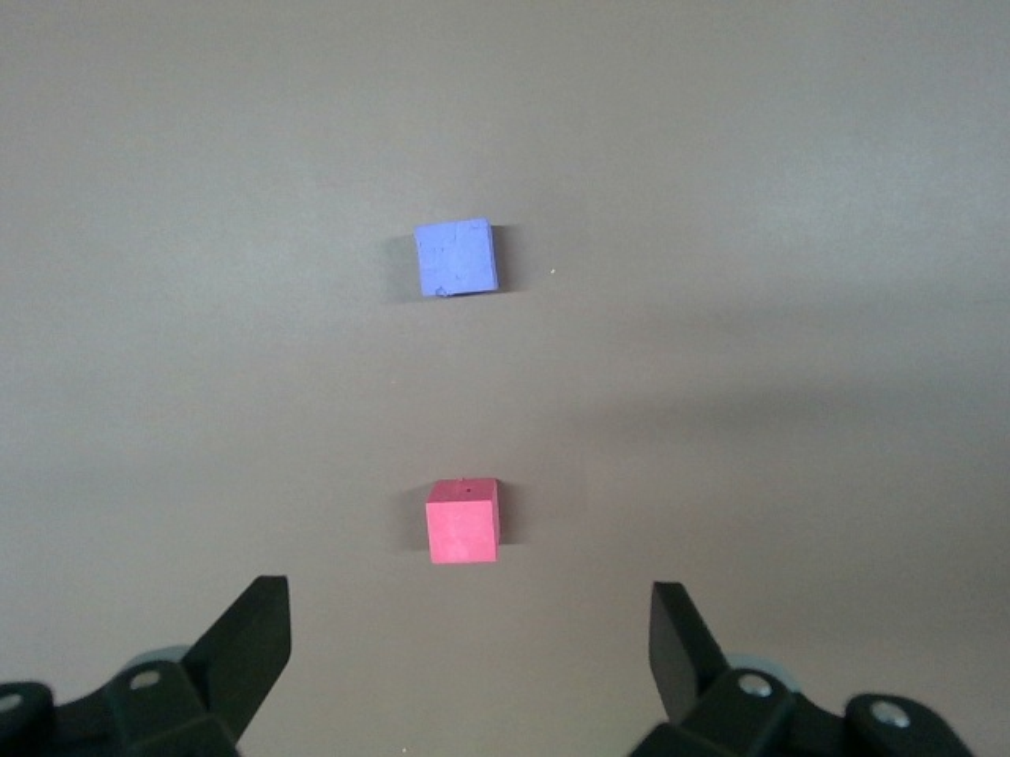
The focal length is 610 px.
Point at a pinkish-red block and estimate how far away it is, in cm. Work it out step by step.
Position in the image: (461, 503)
Edge pixels: (462, 480), (462, 562)
Size in the image = 562 - 480 = 82 px
True size ~ 7.6 cm
Distance = focal length * true size / size in the image = 610 * 7.6 / 82 = 56.5 cm
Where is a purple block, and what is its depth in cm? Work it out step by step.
Position in the image: (458, 248)
Edge pixels: (420, 262), (493, 253)
Size in the image = sqrt((493 - 420)**2 + (262 - 253)**2) = 74 px
True size ~ 6.2 cm
Distance = focal length * true size / size in the image = 610 * 6.2 / 74 = 51.1 cm
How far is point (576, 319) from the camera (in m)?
0.571
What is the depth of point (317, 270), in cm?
57.1
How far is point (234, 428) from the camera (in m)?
0.601
